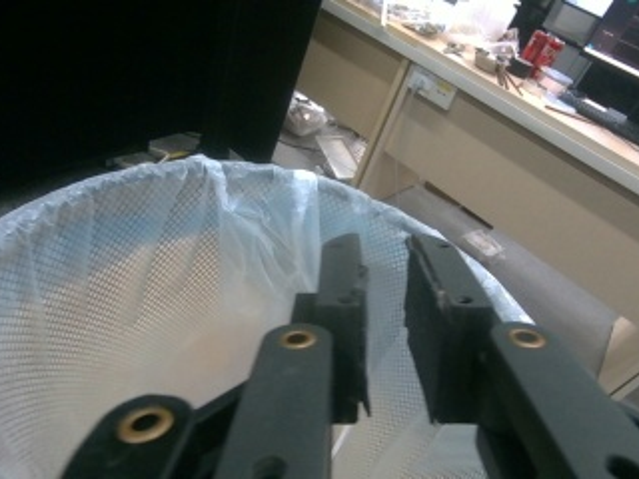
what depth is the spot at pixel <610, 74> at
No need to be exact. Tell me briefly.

About 1.5 meters.

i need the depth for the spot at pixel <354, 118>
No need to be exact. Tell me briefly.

Maybe 1.7 meters.

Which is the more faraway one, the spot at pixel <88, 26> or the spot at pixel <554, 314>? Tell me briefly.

The spot at pixel <554, 314> is further away.

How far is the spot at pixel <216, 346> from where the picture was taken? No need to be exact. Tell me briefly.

I'd say 0.3 meters.

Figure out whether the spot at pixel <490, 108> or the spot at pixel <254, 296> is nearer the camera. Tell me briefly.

The spot at pixel <254, 296> is nearer the lens.

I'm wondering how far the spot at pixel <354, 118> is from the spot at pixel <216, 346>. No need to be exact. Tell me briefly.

Somewhere around 1.5 meters.

